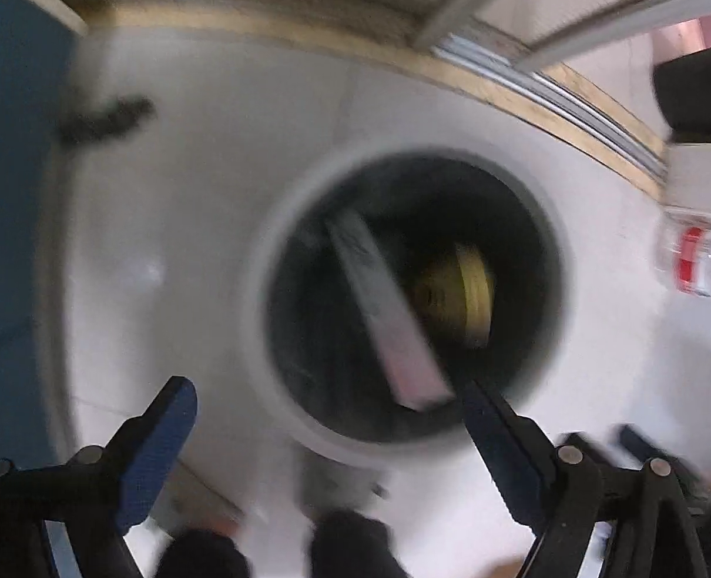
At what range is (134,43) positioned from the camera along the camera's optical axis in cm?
36.8

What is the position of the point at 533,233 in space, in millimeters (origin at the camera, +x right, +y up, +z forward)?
(154, 46, 280)

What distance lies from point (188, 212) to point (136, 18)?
1.119ft

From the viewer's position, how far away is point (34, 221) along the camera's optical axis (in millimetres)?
270

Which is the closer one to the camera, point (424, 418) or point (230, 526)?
point (424, 418)

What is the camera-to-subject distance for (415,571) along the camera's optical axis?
0.754 meters

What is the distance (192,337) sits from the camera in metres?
0.492

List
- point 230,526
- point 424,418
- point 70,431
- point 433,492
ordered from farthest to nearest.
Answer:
point 433,492 > point 230,526 > point 70,431 > point 424,418

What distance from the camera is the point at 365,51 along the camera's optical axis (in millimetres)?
447

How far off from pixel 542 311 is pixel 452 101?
0.370 meters

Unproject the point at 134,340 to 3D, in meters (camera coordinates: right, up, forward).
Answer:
(-0.336, -0.082, 0.473)

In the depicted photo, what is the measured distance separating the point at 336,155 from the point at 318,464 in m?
0.499

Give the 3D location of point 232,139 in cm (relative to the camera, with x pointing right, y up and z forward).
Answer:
(-16.6, 20.5, 44.1)

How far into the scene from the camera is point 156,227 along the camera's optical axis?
44.5 cm

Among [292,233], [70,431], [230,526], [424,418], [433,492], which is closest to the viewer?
[292,233]

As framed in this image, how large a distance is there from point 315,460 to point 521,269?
17.75 inches

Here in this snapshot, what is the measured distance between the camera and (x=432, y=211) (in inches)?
14.48

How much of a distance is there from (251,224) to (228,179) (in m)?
0.072

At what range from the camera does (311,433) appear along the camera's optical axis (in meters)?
0.234

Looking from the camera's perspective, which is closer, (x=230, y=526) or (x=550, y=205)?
(x=550, y=205)

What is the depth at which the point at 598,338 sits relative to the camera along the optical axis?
2.193 ft

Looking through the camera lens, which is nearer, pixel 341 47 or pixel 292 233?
pixel 292 233

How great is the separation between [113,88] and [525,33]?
618 millimetres
